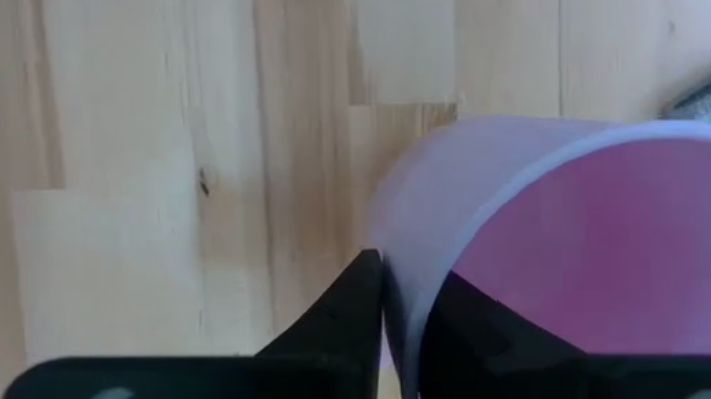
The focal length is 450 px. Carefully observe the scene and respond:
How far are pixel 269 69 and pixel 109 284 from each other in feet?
0.349

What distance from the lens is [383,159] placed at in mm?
180

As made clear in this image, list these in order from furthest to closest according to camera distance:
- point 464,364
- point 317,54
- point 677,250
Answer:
point 317,54
point 677,250
point 464,364

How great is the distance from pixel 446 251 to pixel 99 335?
0.531ft

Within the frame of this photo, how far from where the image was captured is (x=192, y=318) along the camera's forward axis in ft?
0.588

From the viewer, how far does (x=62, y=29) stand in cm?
16.2

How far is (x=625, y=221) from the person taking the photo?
0.452 feet

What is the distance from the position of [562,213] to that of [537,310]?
1.37 inches

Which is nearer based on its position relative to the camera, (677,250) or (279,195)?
(677,250)

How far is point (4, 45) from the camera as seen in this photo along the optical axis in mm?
161

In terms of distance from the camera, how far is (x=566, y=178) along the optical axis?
0.478ft

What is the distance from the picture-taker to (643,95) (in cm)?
18.7

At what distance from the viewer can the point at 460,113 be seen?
0.592 ft

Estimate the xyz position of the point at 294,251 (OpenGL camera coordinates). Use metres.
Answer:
(-0.025, -0.021, -0.180)

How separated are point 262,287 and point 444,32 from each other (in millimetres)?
126

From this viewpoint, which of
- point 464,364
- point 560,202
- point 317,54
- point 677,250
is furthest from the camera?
point 317,54

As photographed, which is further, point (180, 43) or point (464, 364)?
point (180, 43)

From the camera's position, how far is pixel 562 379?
0.040 meters

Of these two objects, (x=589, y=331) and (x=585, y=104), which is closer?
(x=589, y=331)

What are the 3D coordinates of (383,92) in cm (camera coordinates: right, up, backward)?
(1.1, 4.3, -17.6)

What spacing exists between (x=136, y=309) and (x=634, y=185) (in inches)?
7.14

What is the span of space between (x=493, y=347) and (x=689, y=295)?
9.9 centimetres

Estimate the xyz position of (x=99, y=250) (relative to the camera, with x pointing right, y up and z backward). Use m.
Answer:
(-0.101, -0.020, -0.172)
